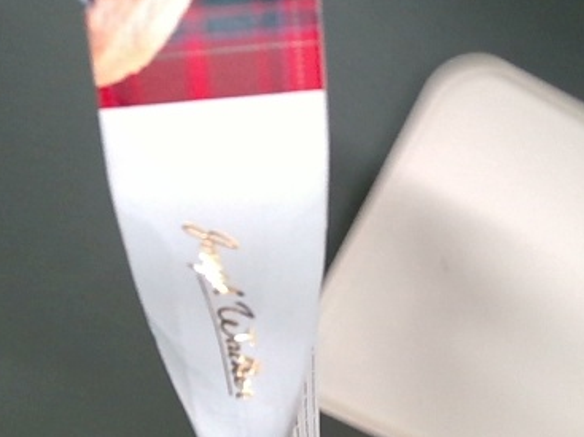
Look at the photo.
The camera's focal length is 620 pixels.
From where the camera stands, is the spot at (576, 51) or the long red-and-white cardboard cookie box seen at (220, 239) closer? Answer in a sentence.
Pretty sure it's the long red-and-white cardboard cookie box seen at (220, 239).
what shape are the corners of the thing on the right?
rounded
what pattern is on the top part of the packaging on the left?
it has a tartan plaid pattern.
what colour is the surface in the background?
it's a dark greenish grey.
Find the depth of the spot at (45, 91). Tell me briefly.
I'd say 414 mm.
the depth at the spot at (80, 7)? Tell me briefly.
401 mm or so.
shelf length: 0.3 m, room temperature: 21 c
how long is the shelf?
the shelf is 0.3 m long.
What's the z-distance of the spot at (107, 285) from the camera? Tell me briefly.
442 mm, roughly.
